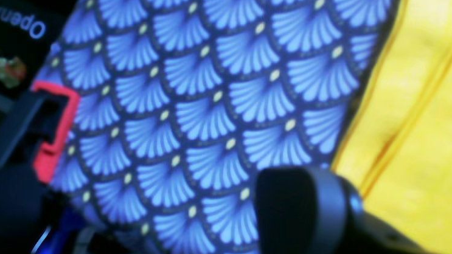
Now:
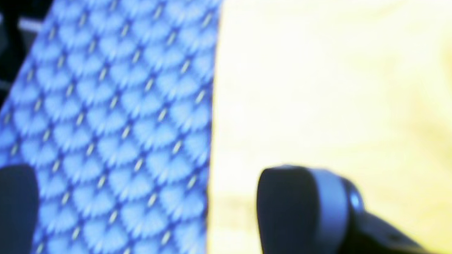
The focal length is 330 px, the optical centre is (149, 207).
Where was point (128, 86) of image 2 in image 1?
out of view
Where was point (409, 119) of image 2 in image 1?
out of view
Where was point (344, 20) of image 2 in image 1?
out of view
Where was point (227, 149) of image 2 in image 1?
out of view
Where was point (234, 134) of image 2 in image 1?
out of view
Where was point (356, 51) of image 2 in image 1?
out of view
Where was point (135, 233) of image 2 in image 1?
[355, 21]
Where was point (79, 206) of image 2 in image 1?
out of view
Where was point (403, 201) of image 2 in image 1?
out of view
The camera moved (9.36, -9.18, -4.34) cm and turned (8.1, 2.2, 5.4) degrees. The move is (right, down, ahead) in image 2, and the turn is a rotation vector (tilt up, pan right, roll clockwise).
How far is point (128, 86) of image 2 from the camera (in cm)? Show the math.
In image 1: out of view, so can't triangulate
Depth by eye ≈ 24.4 cm
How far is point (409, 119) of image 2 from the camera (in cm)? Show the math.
In image 1: out of view, so can't triangulate
Depth by eye ≈ 18.8 cm
